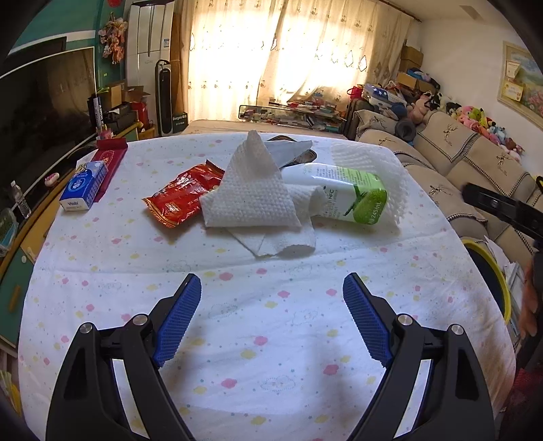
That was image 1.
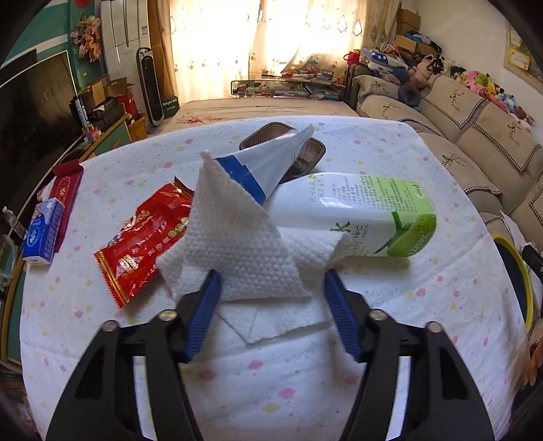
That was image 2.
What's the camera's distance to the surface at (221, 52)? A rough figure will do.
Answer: 6 ft.
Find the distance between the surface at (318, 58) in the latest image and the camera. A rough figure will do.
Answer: 6 ft.
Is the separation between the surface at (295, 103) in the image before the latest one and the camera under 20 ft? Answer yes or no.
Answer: Yes.
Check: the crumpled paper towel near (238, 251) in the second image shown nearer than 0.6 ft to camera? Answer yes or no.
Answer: Yes.
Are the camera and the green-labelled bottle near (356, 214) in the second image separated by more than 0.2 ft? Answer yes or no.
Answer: Yes.
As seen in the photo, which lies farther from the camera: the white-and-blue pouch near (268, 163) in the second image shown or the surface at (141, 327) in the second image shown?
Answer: The white-and-blue pouch near (268, 163) in the second image shown.
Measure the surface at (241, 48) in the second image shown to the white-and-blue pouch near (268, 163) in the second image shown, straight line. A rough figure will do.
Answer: 9 ft.
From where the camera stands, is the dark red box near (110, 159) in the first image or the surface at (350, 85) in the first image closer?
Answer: The dark red box near (110, 159) in the first image.
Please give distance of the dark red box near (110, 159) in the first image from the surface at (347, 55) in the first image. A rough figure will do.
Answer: 9 ft.
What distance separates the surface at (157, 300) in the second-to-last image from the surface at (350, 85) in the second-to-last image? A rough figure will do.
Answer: 10 ft.
